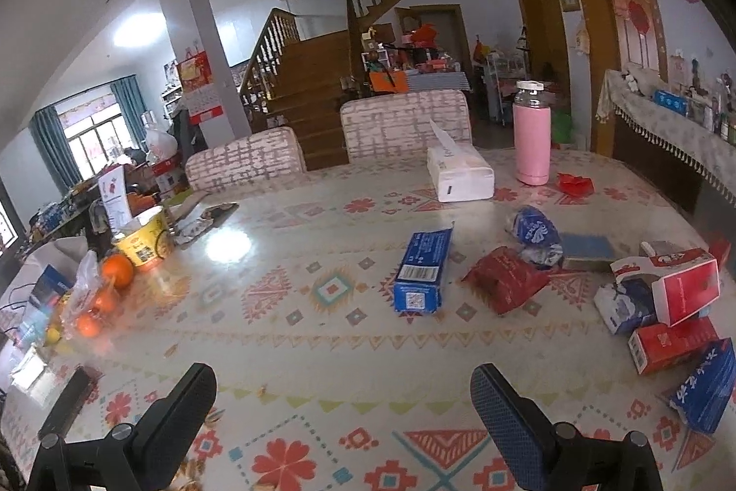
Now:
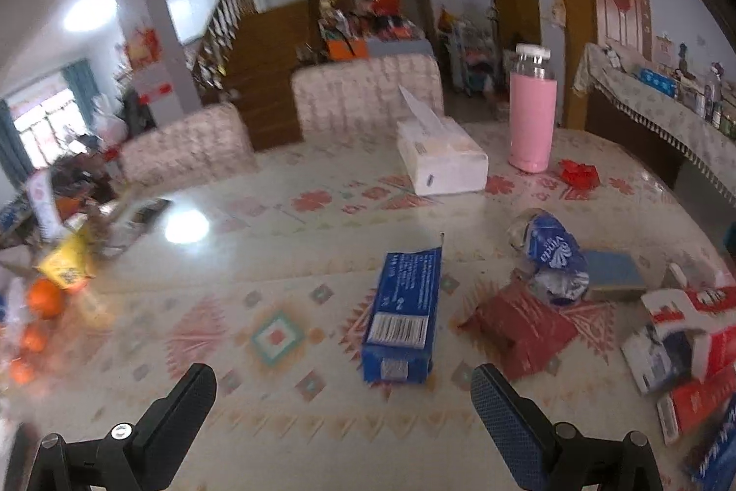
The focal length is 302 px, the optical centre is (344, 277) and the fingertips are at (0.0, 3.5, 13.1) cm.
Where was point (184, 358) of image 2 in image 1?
[258, 304]
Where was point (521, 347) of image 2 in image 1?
[503, 287]
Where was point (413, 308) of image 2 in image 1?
[429, 262]
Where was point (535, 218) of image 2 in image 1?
[523, 210]
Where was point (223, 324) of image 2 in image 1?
[290, 282]
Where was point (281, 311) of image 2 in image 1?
[336, 273]
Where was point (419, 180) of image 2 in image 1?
[441, 190]
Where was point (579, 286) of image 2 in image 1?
[554, 254]
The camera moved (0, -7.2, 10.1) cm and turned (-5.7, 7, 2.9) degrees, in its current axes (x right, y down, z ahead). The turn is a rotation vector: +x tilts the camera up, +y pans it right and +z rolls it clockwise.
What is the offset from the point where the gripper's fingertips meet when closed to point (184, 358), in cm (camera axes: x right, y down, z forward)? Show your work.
In image 1: (258, 304)
Lens distortion: too large to triangulate
Depth ≈ 25.2 cm
Right of the camera ≈ -15.3 cm
Down from the camera ≈ 7.7 cm
From the fingertips = (right, down, depth) - fingertips = (-15.3, 7.7, 25.2) - (0.0, 3.5, 13.1) = (-15.3, 4.2, 12.1) cm
Between the fingers? no
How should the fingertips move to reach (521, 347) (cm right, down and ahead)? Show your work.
In image 1: (503, 287)
Lens distortion: too large to triangulate
Depth ≈ 16.9 cm
Right of the camera ≈ 11.6 cm
Down from the camera ≈ 4.6 cm
From the fingertips = (right, down, depth) - fingertips = (11.6, 4.6, 16.9) - (0.0, 3.5, 13.1) = (11.6, 1.1, 3.8) cm
Between the fingers? no
